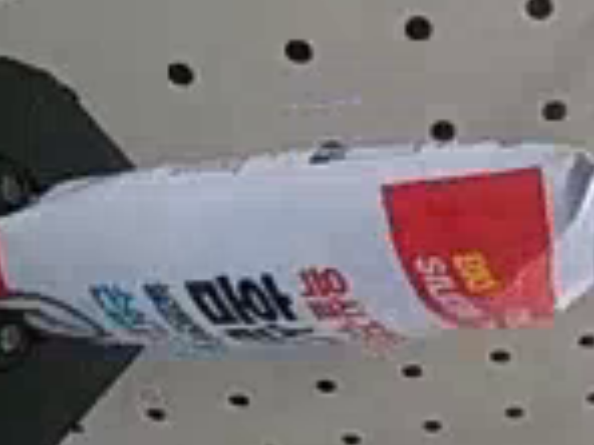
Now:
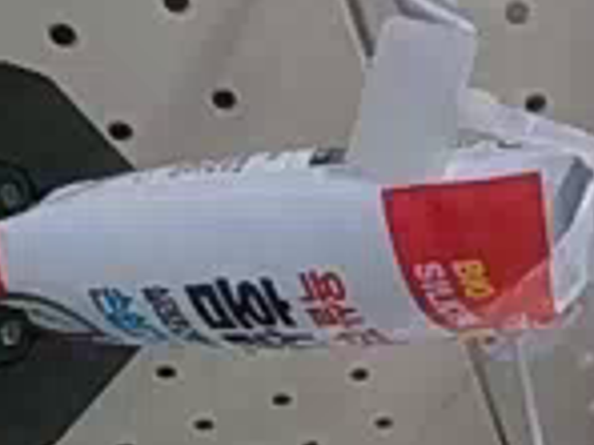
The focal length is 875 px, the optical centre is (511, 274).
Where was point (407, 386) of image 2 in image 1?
out of view
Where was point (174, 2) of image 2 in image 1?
[537, 6]
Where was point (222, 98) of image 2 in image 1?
[553, 110]
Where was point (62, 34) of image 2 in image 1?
[417, 25]
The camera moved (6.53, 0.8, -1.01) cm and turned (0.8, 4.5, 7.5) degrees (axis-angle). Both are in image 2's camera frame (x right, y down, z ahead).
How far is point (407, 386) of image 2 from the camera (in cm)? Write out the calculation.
Match in image 1: out of view, so can't triangulate
Depth by eye ≈ 32.1 cm
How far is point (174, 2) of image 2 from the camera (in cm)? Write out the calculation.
Match in image 1: (537, 6)
Lens distortion: small
Corrected for the turn = (537, 6) rotated by (-0.8, -4.5, -7.5) degrees = (434, 22)
Parallax in x = 434 - 174 = 260 px
Pixels from centre = 434 - 511 = -77 px
Depth = (focal length * move right - pixels from centre * move ahead) / parallax = (875 * 6.53 - (-77) * (-1.01)) / 260 = (5713.75 - 77.77) / 260 = 5635.98 / 260 = 21.7 cm
